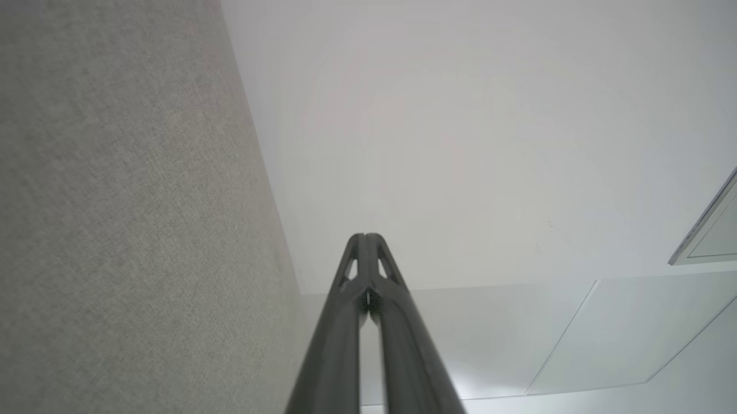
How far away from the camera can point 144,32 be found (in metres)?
0.192

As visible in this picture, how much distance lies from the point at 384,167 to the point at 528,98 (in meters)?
0.304

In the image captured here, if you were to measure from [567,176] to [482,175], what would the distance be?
6.74 inches

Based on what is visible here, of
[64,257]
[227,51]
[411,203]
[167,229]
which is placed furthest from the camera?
[411,203]

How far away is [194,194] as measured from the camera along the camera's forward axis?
24.1 centimetres

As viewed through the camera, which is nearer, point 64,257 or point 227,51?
point 64,257

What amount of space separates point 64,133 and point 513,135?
613 mm

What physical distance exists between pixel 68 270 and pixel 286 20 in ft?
1.574

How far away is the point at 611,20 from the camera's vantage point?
16.88 inches

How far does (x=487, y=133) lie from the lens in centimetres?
57.0

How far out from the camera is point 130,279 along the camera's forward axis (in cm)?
17.2

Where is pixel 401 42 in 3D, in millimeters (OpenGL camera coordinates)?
(55, 270, -495)

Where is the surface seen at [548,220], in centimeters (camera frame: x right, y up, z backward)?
(41.7, -5.5, -66.6)

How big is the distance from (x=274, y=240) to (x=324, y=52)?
34.2 cm

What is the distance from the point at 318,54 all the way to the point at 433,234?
484mm

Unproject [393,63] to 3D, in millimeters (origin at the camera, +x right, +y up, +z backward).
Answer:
(42, 242, -516)

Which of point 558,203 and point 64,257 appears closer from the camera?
point 64,257

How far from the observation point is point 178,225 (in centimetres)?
21.7

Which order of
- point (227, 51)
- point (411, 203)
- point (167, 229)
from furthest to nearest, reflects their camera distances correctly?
point (411, 203), point (227, 51), point (167, 229)

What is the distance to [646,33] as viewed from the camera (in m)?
0.430

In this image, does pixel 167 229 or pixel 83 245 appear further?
pixel 167 229

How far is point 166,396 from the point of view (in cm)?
19.9

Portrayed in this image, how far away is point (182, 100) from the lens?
9.16 inches
